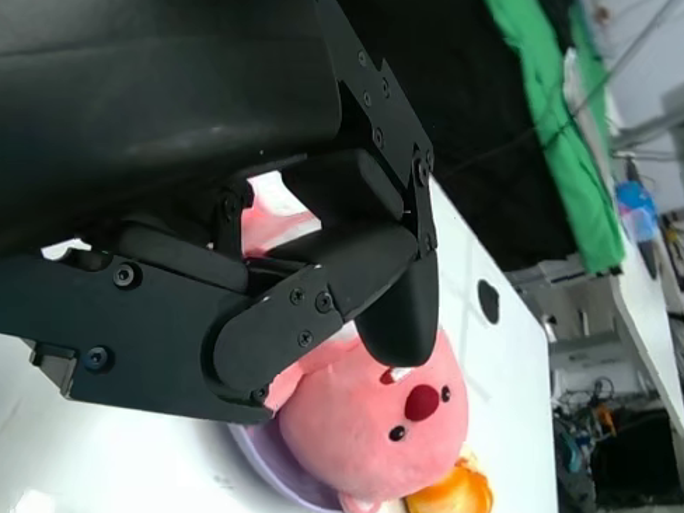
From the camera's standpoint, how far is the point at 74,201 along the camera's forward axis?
61 mm

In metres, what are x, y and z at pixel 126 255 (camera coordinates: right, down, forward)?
(-0.031, 0.000, 0.082)

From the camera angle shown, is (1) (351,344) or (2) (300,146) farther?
(1) (351,344)

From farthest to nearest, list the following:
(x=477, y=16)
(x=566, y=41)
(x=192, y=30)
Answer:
(x=566, y=41) > (x=477, y=16) > (x=192, y=30)

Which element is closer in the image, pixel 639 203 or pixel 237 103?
pixel 237 103

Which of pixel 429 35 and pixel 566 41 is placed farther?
pixel 566 41

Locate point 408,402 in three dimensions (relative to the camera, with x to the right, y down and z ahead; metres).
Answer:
(0.036, 0.080, 0.299)

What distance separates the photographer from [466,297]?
2.156 feet

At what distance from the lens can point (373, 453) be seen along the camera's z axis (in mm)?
298

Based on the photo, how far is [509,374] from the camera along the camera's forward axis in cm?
69.4

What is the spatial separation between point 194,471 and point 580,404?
2.678m

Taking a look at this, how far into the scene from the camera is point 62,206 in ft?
0.199

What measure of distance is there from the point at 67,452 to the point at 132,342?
19.9cm

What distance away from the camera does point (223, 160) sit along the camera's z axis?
73 millimetres

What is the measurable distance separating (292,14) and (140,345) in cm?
5.4

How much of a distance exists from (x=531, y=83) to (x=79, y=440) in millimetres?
818

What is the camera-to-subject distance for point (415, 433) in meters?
0.305

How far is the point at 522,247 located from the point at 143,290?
107.1 cm

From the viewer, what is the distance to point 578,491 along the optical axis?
1.446 metres

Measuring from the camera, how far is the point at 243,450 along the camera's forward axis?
0.978 ft

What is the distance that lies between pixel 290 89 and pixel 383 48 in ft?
2.885

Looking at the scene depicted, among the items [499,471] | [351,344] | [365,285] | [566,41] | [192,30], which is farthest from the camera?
[566,41]

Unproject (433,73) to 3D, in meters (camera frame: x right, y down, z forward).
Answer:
(0.145, -0.289, 0.890)
